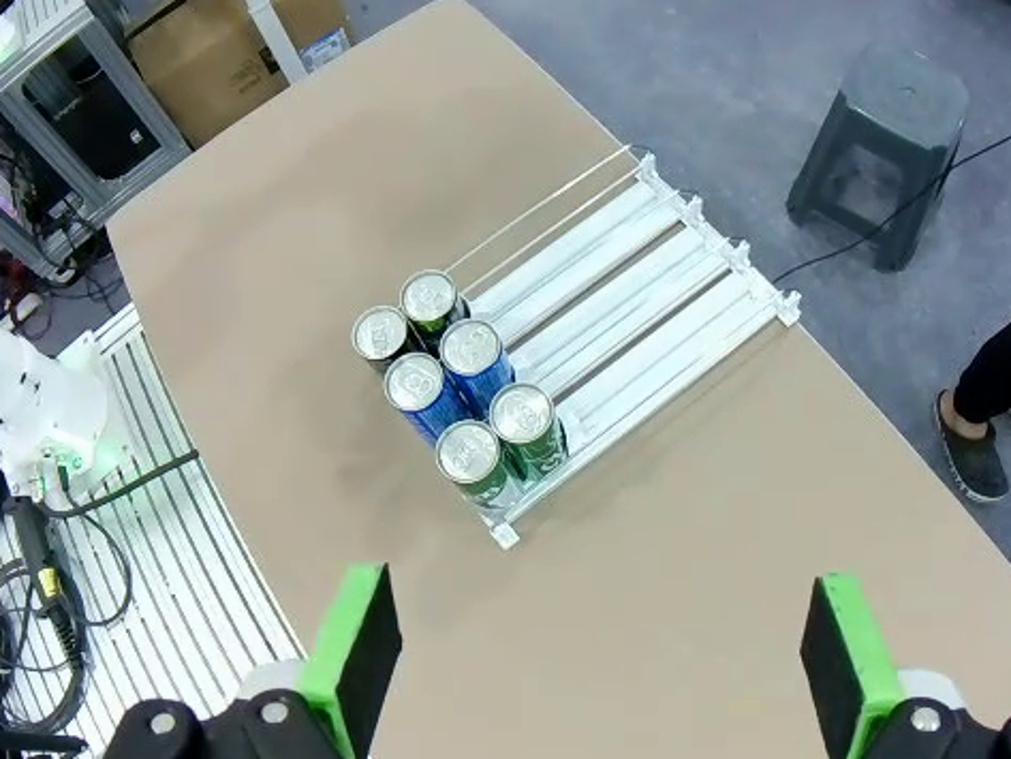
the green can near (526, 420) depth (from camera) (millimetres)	608
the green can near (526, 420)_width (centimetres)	5
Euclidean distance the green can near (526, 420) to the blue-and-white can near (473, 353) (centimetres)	7
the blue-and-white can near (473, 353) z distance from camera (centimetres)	63
